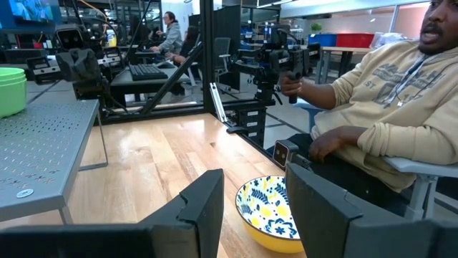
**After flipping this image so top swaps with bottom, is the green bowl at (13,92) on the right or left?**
Left.

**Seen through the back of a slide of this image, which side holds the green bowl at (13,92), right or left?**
Right.

